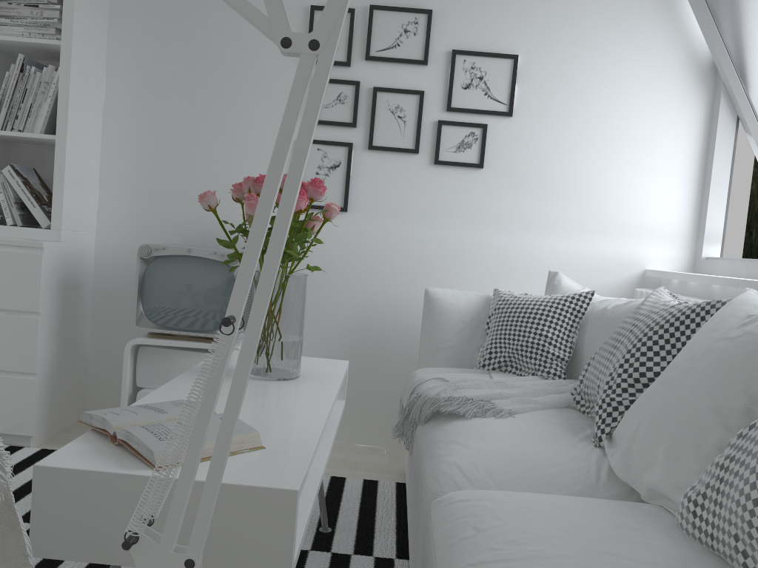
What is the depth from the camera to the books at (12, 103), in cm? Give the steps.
Edge pixels: (23, 73), (1, 130)
Actual span parallel to the image plane ≈ 25.7 cm
Span in the image = sqrt((23 - 1)^2 + (130 - 73)^2) = 61 px
Focal length ≈ 660 px
Depth = focal length * actual span / span in the image = 660 * 25.7 / 61 = 278.1 cm
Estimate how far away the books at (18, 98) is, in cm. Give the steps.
Edge pixels: (27, 66), (7, 130)
Actual span parallel to the image plane ≈ 28.5 cm
Span in the image = sqrt((27 - 7)^2 + (130 - 66)^2) = 67 px
Depth = focal length * actual span / span in the image = 660 * 28.5 / 67 = 280.7 cm
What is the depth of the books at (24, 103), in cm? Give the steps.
Edge pixels: (36, 71), (16, 131)
Actual span parallel to the image plane ≈ 26.8 cm
Span in the image = sqrt((36 - 16)^2 + (131 - 71)^2) = 63 px
Depth = focal length * actual span / span in the image = 660 * 26.8 / 63 = 280.8 cm
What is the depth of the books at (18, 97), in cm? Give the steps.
Edge pixels: (28, 65), (6, 130)
Actual span parallel to the image plane ≈ 29.0 cm
Span in the image = sqrt((28 - 6)^2 + (130 - 65)^2) = 69 px
Depth = focal length * actual span / span in the image = 660 * 29.0 / 69 = 277.4 cm
